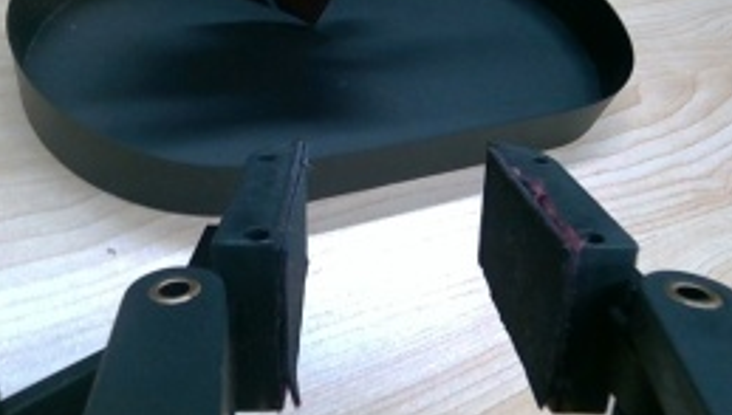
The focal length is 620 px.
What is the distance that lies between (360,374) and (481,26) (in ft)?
0.72

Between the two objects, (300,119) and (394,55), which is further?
(394,55)

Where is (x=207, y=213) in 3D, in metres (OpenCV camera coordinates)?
(-0.058, 0.002, 0.222)

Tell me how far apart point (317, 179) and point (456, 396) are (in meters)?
0.09

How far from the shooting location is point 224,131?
0.25m

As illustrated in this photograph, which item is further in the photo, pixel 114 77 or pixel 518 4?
pixel 518 4

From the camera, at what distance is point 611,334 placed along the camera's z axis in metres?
0.08

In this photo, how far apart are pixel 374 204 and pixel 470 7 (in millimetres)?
165

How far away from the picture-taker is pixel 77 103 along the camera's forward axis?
236 millimetres

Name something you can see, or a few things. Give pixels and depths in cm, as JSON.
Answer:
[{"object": "oval tray", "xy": [77, 145], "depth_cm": 20.5}]

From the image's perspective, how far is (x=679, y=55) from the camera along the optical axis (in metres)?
0.39

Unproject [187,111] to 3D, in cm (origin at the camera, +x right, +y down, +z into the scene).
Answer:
(-7.4, -4.0, 24.8)

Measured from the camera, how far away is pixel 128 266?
0.20 metres

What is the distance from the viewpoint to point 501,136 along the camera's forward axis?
0.863 ft

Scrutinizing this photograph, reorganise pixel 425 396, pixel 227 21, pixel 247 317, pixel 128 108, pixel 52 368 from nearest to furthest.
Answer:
pixel 247 317 → pixel 52 368 → pixel 425 396 → pixel 128 108 → pixel 227 21

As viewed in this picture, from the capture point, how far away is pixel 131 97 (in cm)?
24.4

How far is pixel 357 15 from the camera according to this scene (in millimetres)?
317

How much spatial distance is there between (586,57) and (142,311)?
0.34 metres
